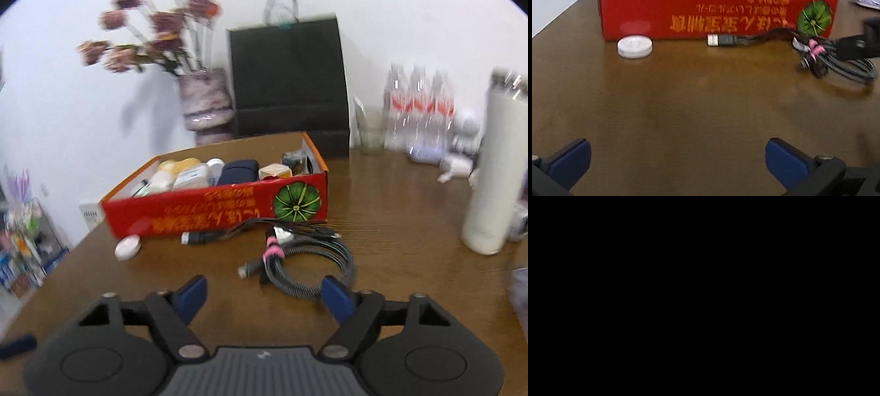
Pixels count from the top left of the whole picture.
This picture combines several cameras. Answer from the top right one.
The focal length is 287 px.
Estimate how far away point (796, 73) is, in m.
0.30
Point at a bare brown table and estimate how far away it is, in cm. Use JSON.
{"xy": [684, 105], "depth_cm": 24.9}
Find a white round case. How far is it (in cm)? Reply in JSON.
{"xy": [635, 46], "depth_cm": 32.4}
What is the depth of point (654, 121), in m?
0.23
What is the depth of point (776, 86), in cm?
27.9
